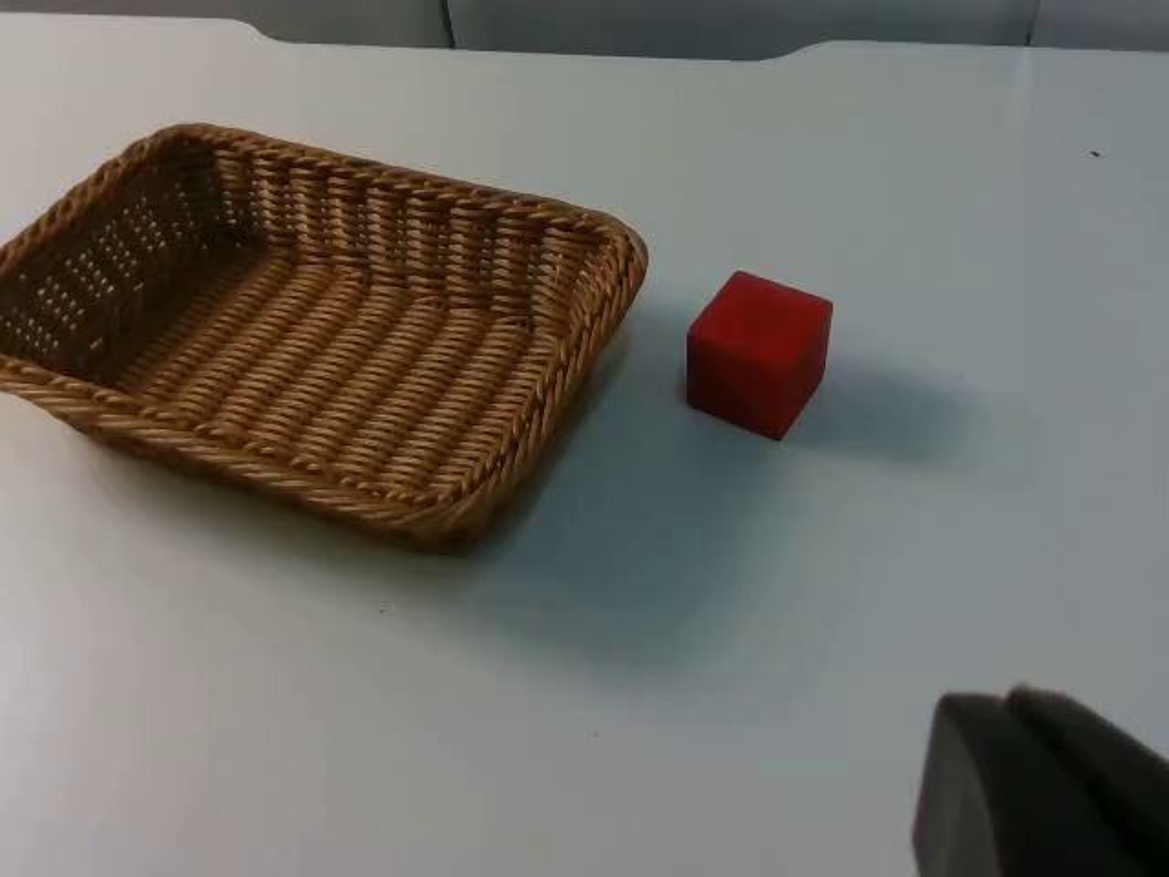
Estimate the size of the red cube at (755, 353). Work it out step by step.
Actual size: about 6.6 cm
Edge pixels: (732, 423), (779, 284)
Apparent size = sqrt((779 - 732)^2 + (423 - 284)^2) = 147 px
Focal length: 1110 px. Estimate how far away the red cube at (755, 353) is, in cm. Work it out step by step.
Depth = focal length * actual size / apparent size = 1110 * 6.6 / 147 = 49.8 cm
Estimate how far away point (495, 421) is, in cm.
52.4
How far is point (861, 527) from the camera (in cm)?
47.8
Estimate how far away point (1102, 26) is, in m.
0.729
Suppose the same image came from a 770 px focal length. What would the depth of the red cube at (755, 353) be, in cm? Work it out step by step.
Depth = focal length * actual size / apparent size = 770 * 6.6 / 147 = 34.6 cm
